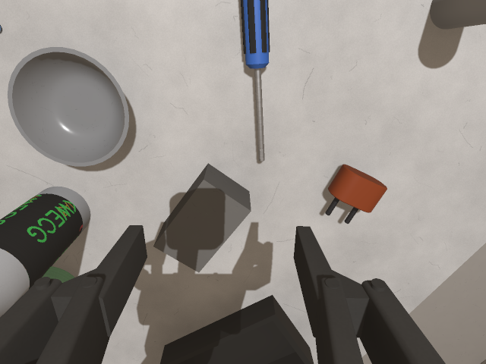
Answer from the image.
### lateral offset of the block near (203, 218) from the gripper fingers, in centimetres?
left by 1.9

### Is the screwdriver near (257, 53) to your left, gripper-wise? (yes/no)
no

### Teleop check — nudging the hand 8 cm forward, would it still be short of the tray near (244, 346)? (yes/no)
yes

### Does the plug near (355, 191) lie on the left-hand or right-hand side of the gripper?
right

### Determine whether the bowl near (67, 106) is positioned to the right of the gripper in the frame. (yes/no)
no

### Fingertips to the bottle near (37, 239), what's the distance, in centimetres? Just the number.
14.0

